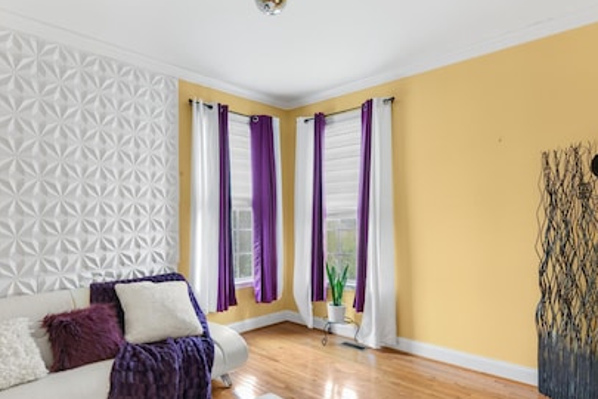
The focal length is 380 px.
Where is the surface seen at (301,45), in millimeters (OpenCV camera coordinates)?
(-2, -1308, 3404)

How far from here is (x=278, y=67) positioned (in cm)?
385

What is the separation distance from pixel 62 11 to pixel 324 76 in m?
2.44

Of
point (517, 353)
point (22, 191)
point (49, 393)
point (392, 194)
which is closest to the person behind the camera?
point (49, 393)

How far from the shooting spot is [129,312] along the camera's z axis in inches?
108

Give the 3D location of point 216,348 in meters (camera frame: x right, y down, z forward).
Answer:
(-0.65, 1.16, 2.83)

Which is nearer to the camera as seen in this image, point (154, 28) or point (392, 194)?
point (154, 28)

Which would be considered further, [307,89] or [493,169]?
[307,89]

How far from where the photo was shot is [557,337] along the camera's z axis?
2940 mm

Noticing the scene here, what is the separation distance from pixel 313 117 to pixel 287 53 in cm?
112

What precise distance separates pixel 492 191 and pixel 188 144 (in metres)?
2.86

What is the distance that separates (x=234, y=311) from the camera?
4.29 metres

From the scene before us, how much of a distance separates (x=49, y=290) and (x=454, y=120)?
12.3 ft

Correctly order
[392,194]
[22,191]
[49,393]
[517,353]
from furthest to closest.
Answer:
[392,194], [517,353], [22,191], [49,393]

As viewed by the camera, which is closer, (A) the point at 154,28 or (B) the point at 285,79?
(A) the point at 154,28

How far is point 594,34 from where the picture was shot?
3.08 m

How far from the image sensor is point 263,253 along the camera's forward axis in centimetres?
446

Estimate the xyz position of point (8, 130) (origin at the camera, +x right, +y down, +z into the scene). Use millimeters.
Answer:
(-2165, -506, 2649)

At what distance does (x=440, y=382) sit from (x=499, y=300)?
0.84 metres

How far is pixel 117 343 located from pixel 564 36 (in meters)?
3.97

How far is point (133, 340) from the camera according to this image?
8.60ft

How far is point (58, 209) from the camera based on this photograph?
2.87 meters

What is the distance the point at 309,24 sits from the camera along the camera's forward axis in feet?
10.0
